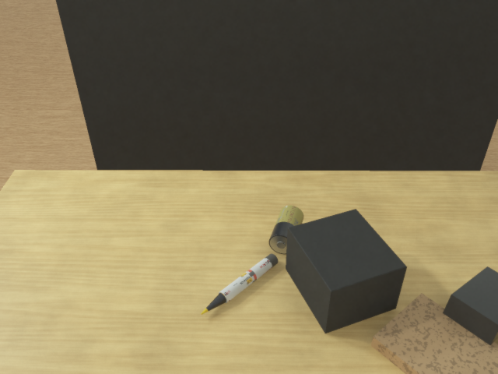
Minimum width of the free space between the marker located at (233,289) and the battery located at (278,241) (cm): 1.3 centimetres
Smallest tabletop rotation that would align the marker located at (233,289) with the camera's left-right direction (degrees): 45°
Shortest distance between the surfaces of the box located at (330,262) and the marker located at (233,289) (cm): 1.1 centimetres
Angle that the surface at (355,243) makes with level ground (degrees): 0°
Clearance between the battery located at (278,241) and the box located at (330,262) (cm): 1.6 centimetres
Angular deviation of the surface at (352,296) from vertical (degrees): 0°
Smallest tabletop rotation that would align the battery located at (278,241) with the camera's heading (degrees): 18°
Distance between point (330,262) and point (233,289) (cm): 12.1 centimetres
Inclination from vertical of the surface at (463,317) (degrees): 12°
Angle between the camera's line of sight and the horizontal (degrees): 37°
